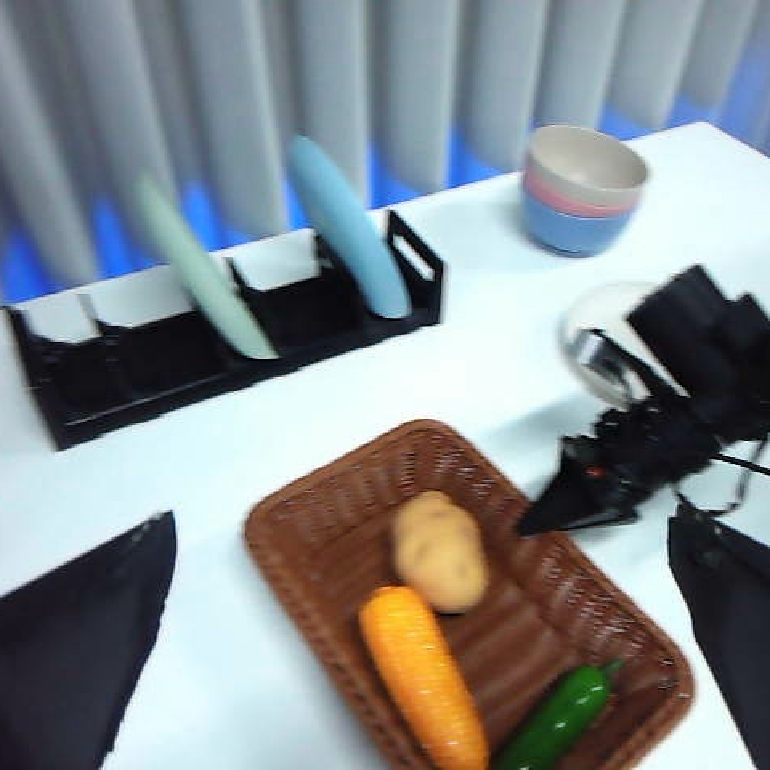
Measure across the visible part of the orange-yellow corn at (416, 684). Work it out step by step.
Actual size ≈ 4.5 cm
Edges: (391, 696), (456, 667)
Size in pixels = √((456 − 391)² + (696 − 667)²) = 71 px
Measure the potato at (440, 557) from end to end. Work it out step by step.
Actual size ≈ 8.8 cm
Edges: (440, 493), (440, 611)
Size in pixels = 611 − 493 = 118 px
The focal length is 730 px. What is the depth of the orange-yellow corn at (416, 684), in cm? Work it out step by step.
Distance from the camera = focal length × actual size / size in pixels = 730 × 4.5 / 71 = 46.3 cm
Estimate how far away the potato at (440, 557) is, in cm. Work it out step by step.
Distance from the camera = focal length × actual size / size in pixels = 730 × 8.8 / 118 = 54.4 cm
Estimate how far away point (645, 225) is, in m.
0.987
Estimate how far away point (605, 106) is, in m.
1.113
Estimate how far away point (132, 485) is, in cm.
63.4
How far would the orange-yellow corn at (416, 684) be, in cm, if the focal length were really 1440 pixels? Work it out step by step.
Distance from the camera = focal length × actual size / size in pixels = 1440 × 4.5 / 71 = 91.3 cm
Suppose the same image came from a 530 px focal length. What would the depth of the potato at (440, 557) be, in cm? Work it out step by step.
Distance from the camera = focal length × actual size / size in pixels = 530 × 8.8 / 118 = 39.5 cm
